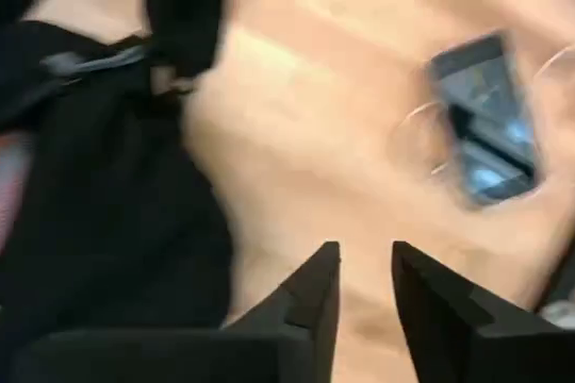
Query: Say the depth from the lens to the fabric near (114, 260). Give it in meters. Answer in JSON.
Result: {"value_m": 0.20}
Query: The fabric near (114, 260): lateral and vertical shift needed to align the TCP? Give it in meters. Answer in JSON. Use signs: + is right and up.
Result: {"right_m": -0.14, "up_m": -0.05}
